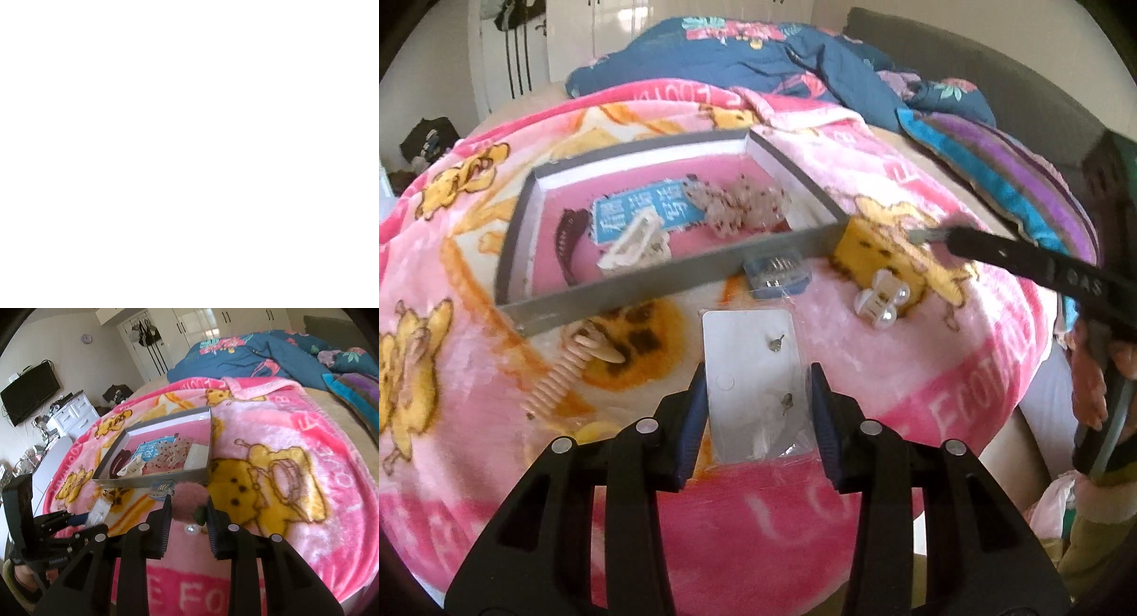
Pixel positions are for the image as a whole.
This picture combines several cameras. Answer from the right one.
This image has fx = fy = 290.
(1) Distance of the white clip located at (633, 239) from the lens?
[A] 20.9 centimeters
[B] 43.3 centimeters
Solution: A
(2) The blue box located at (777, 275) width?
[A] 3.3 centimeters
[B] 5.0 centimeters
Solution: A
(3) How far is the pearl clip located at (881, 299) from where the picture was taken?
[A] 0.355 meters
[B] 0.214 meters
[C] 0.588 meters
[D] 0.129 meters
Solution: B
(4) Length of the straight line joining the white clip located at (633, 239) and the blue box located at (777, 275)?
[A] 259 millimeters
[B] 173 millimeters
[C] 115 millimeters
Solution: C
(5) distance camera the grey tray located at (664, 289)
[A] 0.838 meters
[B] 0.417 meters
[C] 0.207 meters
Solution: C
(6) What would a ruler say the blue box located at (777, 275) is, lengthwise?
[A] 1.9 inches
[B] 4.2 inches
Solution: A
